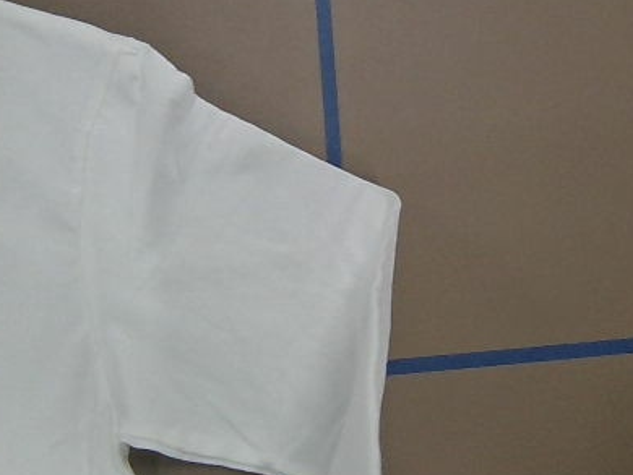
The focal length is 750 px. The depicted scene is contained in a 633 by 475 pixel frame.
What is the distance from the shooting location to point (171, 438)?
0.454 metres

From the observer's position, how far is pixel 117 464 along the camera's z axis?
0.442m

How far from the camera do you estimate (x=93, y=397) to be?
17.53 inches

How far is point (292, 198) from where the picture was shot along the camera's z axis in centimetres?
47.5

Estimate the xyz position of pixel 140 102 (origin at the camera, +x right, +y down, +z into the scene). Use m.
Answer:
(-0.112, -0.086, 0.476)

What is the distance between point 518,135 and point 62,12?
0.310m

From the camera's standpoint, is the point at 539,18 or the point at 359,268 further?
the point at 539,18

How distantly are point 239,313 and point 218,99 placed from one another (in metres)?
0.139

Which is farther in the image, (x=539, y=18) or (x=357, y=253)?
(x=539, y=18)

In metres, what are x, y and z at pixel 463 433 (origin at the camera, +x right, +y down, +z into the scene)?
(0.094, 0.125, 0.481)

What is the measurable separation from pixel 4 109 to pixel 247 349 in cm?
21.4

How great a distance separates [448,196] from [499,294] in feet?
0.235

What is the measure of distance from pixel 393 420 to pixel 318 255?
0.378 ft

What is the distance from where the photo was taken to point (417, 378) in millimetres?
482

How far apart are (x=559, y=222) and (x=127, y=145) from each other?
28.6 centimetres

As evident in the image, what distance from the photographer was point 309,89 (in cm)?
49.2

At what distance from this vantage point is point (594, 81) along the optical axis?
1.683ft

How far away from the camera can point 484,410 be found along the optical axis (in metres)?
0.484

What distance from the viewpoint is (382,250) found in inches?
18.63

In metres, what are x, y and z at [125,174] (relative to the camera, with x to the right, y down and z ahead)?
(-0.119, -0.040, 0.468)

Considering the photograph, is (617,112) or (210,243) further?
(617,112)
